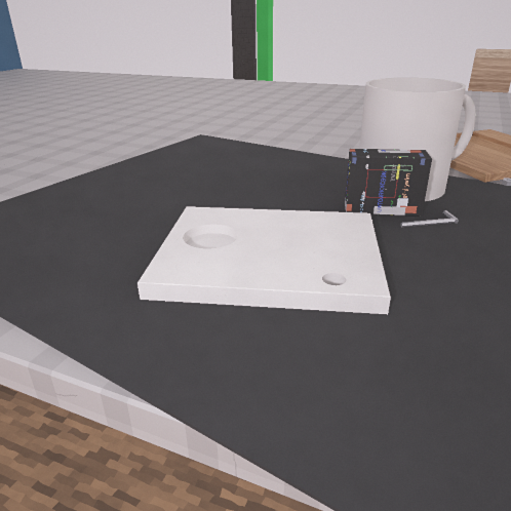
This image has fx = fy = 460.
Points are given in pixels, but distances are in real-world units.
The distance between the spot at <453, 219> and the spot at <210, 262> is 217 mm.
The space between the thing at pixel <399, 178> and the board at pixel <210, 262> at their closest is 26 mm.
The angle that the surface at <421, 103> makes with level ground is 90 deg.
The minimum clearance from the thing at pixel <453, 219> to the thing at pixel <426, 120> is 31 mm.
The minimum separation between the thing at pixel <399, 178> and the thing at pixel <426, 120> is 8 mm.
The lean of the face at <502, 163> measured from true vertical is 90 deg.
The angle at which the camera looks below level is 29 deg.
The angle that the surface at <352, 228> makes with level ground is 0 deg.
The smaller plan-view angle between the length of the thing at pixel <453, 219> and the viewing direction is 81 deg.
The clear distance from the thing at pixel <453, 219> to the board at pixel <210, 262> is 27 mm.
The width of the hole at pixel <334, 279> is 15 mm.
